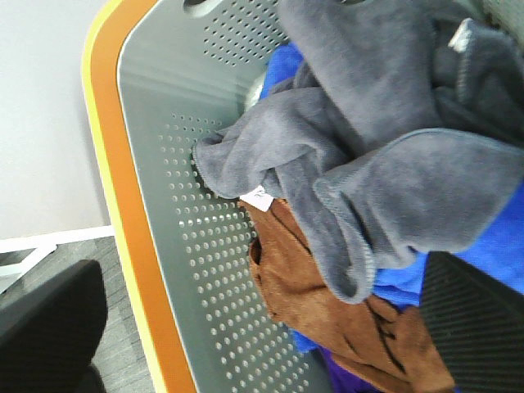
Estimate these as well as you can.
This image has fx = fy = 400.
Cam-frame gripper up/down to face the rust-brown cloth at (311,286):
down
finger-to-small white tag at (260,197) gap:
22 cm
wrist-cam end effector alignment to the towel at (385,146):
right 8 cm and up 0 cm
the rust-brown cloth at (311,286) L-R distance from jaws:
right 5 cm
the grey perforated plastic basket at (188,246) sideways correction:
left 5 cm
